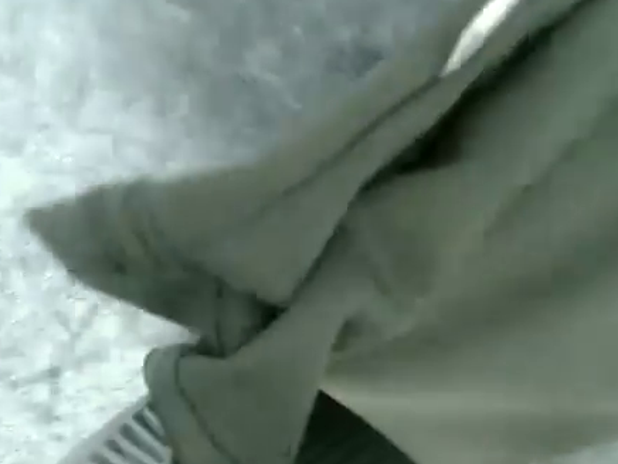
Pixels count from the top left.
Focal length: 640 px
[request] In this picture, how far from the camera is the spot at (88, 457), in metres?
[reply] 0.095 metres.
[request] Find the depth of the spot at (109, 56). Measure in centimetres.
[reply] 15.3 centimetres.
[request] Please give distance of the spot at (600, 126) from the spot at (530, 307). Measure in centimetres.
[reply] 4.6 centimetres.
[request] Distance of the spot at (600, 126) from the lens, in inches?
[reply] 6.1 inches.
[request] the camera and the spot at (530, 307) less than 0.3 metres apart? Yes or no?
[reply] Yes.
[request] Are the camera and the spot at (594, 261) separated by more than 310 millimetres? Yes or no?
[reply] No.
